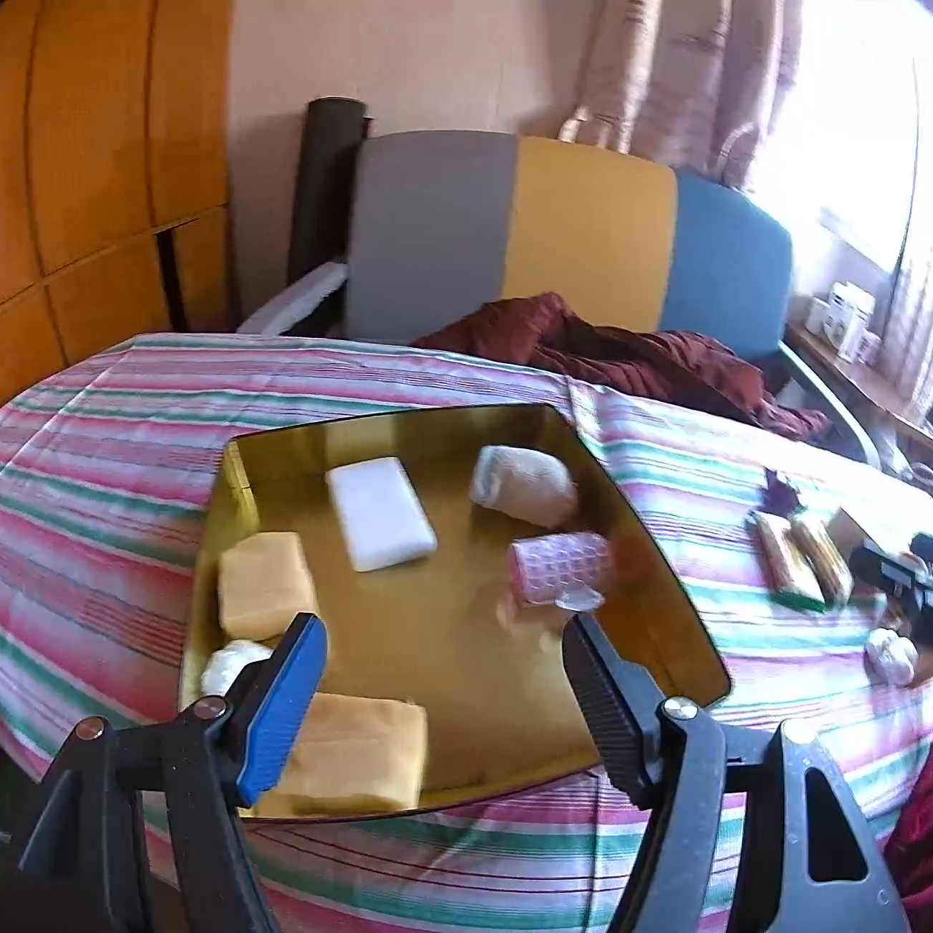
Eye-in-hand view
Is this statement false or true: the white bar is not to the right of the beige cloth roll?
true
Would choosing the pink hair roller be an error if the request was for whichever of the pink hair roller and the white bar is further right in the image?
no
Is the maroon cloth at pixel (625, 352) most distant from the right or left edge of the photo?
left
